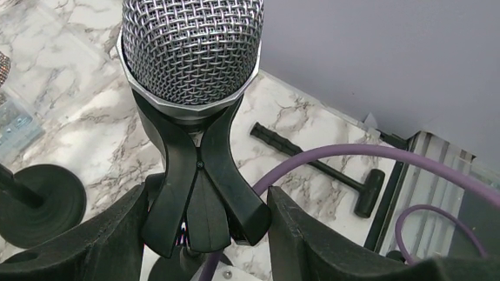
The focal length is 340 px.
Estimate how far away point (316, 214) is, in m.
0.476
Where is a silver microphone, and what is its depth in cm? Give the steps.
Position in the image: (190, 39)
Endpoints: (122, 20), (260, 38)
Apparent size = sqrt((260 - 122)^2 + (38 - 20)^2) = 139 px
Real size ≈ 4.2 cm
Depth = focal length * real size / apparent size = 340 * 4.2 / 139 = 10.3 cm
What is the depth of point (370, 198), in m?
0.475
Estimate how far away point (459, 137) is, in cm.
51.6
